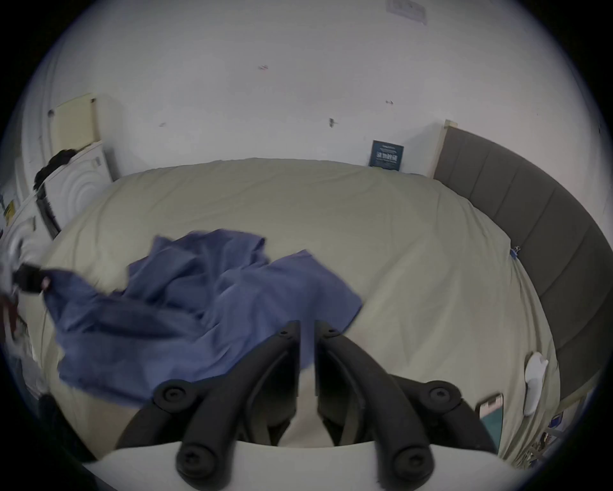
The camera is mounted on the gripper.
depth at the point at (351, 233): 36 centimetres.
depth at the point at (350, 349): 7 centimetres.
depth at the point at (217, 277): 25 centimetres.
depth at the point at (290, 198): 46 centimetres.
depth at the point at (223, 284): 24 centimetres.
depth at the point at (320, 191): 50 centimetres.
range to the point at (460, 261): 30 centimetres.
